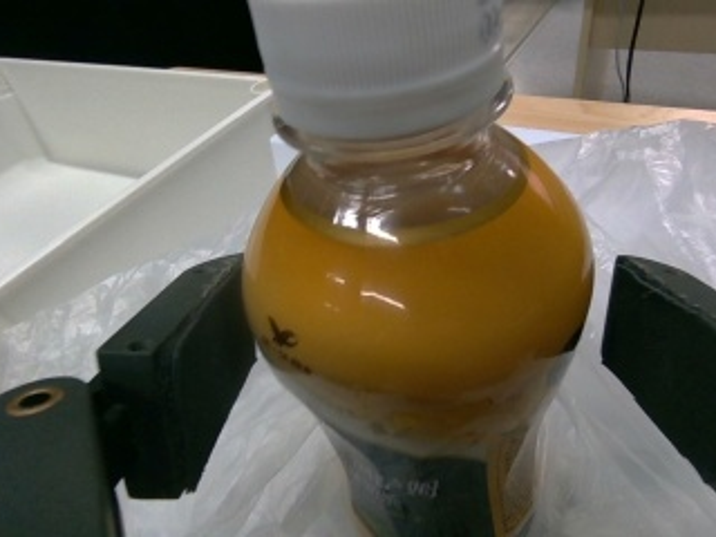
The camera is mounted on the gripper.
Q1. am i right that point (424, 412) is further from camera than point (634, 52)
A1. No

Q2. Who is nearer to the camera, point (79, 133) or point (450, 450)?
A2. Point (450, 450)

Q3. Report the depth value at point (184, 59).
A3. 1.376 m

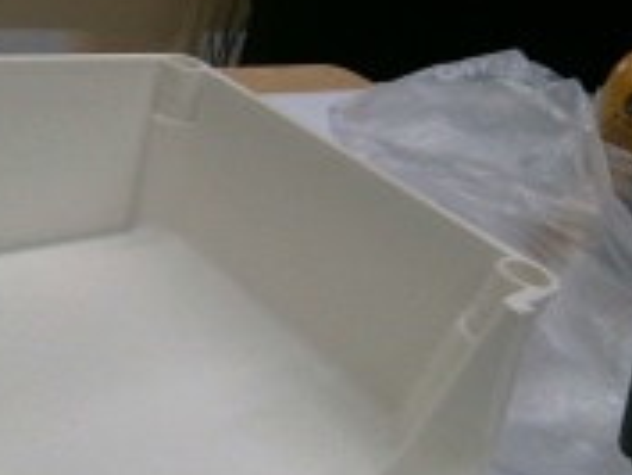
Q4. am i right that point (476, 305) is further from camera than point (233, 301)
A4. No

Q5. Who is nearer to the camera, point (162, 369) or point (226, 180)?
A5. Point (162, 369)

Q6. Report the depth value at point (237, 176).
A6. 0.329 m

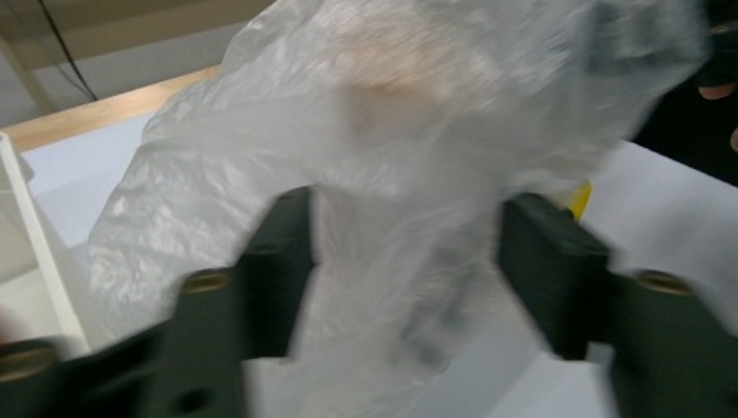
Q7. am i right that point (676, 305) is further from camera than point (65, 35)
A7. No

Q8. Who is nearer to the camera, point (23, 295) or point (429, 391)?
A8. Point (429, 391)

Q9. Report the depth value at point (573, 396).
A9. 0.179 m

